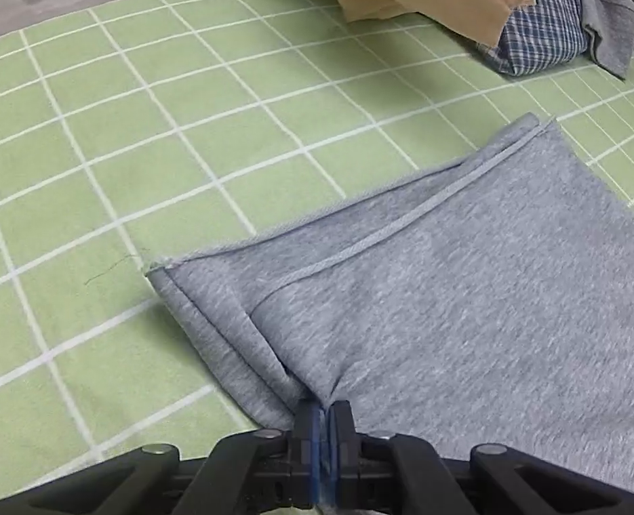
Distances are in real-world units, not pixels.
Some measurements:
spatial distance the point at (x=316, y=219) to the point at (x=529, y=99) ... 22.1 cm
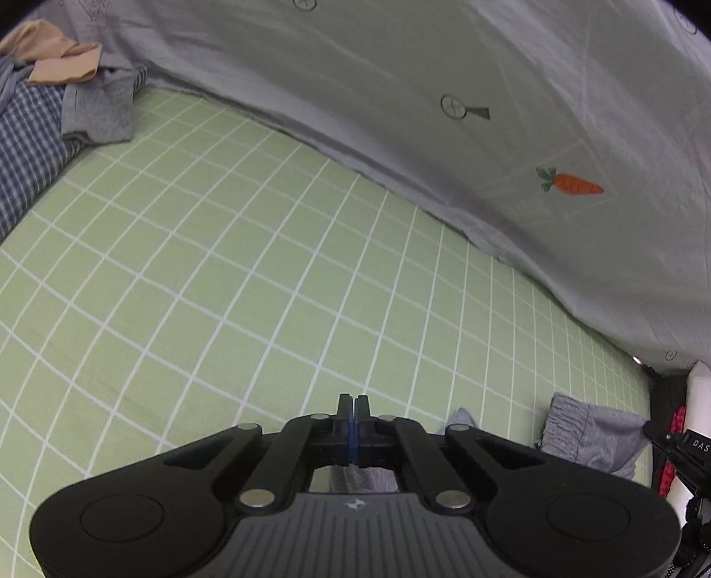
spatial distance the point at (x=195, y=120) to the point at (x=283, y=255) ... 21.2 cm
